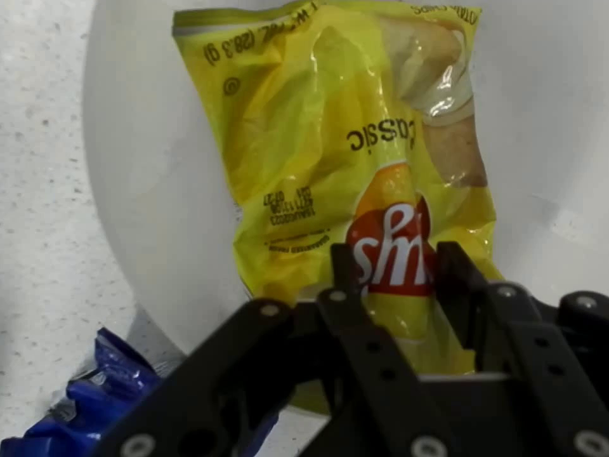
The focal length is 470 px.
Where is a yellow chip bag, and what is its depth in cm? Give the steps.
Position in the image: (296, 146)
Edges: (233, 199), (485, 179)
Size in the image = sqrt((485 - 233)^2 + (199 - 179)^2) = 253 px
True size: about 8.9 cm
Distance from the camera = focal length * true size / size in the image = 470 * 8.9 / 253 = 16.5 cm
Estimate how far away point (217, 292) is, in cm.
23.3
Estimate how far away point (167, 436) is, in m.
0.082
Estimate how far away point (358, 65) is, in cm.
14.5
